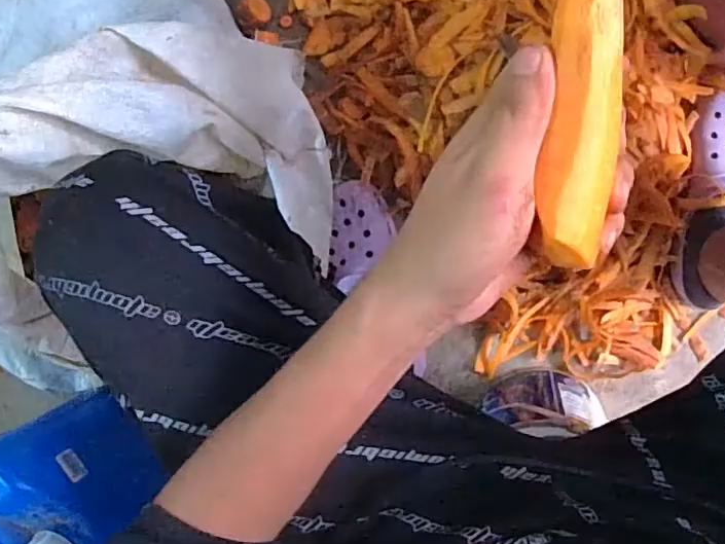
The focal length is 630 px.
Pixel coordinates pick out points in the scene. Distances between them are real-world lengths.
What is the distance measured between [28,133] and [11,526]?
361mm

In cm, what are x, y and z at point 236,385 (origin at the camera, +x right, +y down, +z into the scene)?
(-7.1, 6.3, 34.3)

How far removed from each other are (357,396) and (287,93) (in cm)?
35.8

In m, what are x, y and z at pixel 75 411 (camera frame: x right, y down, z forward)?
(-0.292, 0.141, 0.584)

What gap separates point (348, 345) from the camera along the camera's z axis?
0.272 meters

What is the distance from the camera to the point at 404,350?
0.903 feet

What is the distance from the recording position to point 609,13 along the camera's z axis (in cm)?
21.7

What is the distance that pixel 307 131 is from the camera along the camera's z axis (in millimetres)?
586

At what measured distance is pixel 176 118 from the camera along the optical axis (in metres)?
0.494

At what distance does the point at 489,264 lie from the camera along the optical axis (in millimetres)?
238

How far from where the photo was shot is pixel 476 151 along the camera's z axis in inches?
9.31

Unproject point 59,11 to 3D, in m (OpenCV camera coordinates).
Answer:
(-0.363, -0.303, 0.639)

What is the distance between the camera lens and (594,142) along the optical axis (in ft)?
0.748

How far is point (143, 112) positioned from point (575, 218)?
1.225 ft

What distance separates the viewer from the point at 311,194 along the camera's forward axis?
622 millimetres

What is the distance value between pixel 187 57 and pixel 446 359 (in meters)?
0.438
